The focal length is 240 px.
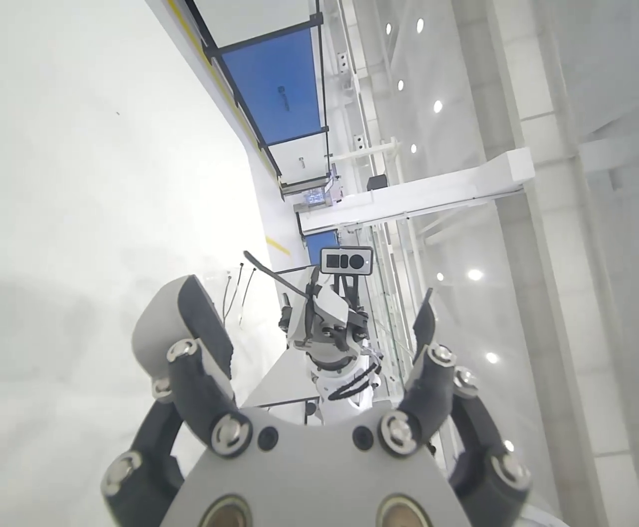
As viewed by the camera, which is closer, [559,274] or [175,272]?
[175,272]

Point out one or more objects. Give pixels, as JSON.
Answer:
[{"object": "zip tie", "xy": [277, 277]}]

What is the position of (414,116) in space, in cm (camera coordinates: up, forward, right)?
(294.9, 405.9, 183.5)

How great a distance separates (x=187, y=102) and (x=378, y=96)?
220.96 inches

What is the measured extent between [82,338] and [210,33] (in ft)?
8.759

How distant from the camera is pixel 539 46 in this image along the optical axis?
2.188 m

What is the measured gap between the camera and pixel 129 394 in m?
0.179

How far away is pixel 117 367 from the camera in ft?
0.574

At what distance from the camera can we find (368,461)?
5.5 centimetres

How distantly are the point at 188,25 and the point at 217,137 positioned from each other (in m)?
2.264

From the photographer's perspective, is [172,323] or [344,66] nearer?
[172,323]

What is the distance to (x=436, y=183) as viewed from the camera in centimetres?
310.6

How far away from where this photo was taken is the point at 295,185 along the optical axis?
441.2 cm

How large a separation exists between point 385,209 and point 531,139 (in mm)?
1676

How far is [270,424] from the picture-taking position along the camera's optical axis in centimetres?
6.2

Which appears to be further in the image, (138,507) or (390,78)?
(390,78)

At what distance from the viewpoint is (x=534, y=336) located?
2.715m

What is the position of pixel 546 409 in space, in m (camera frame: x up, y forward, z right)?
(-1.636, 2.707, 2.937)
